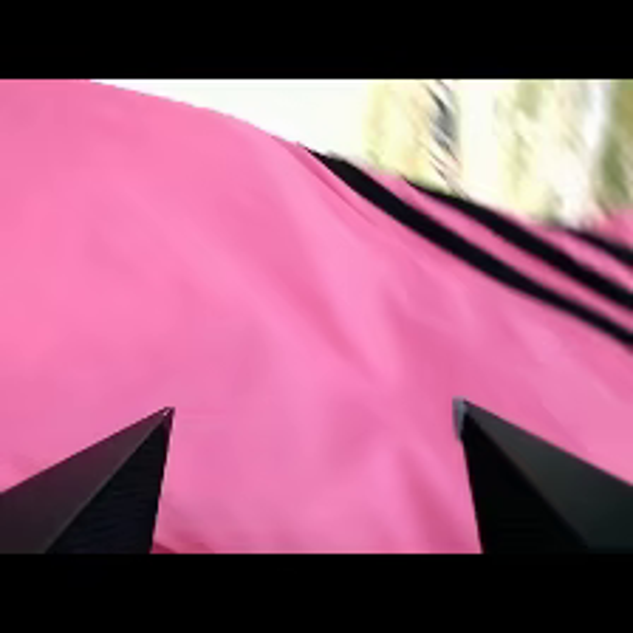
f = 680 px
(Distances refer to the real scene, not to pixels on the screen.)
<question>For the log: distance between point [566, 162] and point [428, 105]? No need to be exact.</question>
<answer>Approximately 8 cm</answer>
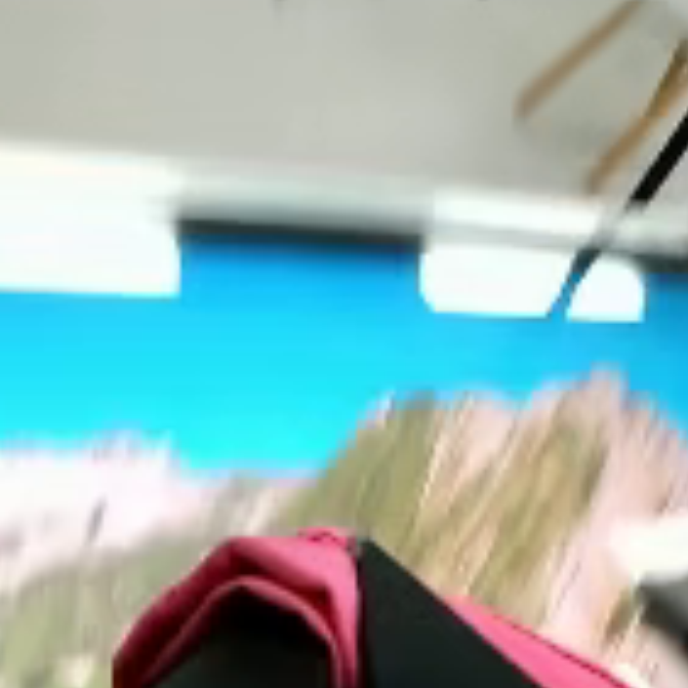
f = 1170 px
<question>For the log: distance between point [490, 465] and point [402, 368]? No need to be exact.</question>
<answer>Approximately 12 cm</answer>
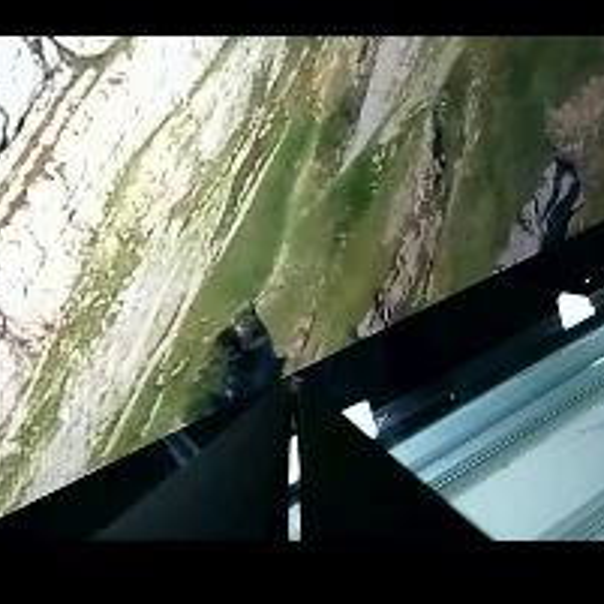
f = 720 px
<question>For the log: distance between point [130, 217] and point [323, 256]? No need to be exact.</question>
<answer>Approximately 10 cm</answer>
